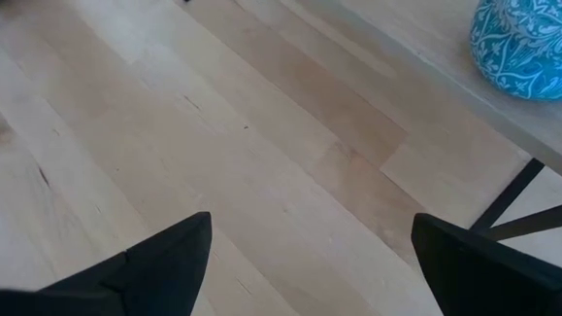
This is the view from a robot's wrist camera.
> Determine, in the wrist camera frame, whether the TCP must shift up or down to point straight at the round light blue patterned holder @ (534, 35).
Up.
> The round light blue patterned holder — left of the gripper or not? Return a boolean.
False
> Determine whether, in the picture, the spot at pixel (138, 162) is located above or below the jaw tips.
Above.
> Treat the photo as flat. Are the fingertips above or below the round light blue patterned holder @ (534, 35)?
Below.
